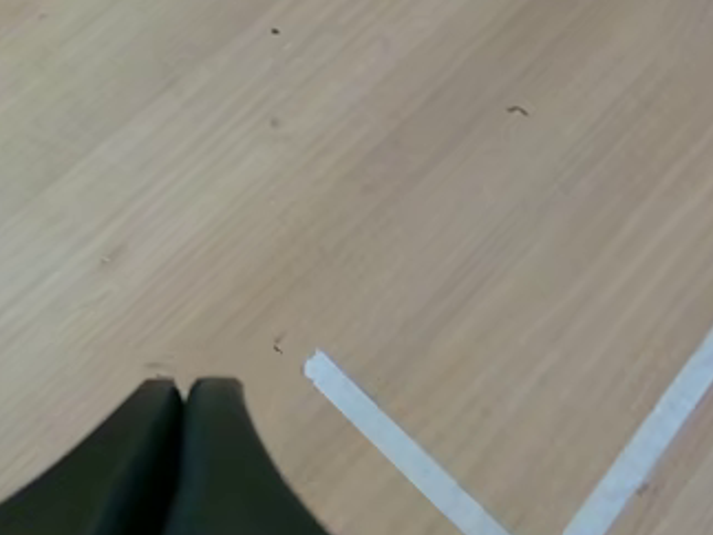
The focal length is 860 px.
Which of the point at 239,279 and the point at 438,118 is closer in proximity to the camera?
the point at 239,279

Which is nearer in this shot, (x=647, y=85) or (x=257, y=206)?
(x=257, y=206)

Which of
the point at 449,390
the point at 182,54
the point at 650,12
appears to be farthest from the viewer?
the point at 650,12

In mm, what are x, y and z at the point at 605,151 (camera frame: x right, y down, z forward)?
(113, -53, 396)

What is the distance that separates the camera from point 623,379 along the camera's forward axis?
0.360 metres

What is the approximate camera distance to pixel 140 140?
36.6cm

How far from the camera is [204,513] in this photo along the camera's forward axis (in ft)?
0.259

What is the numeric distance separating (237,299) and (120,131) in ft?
0.304

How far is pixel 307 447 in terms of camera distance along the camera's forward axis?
333 millimetres

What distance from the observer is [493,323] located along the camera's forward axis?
0.360m

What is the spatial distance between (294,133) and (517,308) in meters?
0.122

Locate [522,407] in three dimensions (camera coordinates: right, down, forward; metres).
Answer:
(0.065, 0.055, 0.350)

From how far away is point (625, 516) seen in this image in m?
0.342

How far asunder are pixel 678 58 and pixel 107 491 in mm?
402

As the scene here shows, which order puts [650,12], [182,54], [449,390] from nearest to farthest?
[449,390] → [182,54] → [650,12]

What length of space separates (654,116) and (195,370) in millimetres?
241

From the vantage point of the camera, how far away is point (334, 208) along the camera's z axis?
36.8cm

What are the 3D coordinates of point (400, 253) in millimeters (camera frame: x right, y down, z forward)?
(18, -7, 366)

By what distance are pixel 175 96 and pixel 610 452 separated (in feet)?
0.770

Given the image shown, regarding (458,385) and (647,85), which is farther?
(647,85)

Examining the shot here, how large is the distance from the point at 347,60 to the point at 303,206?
0.078 m

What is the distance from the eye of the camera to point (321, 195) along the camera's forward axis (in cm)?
37.0

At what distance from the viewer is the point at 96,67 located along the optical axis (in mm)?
376
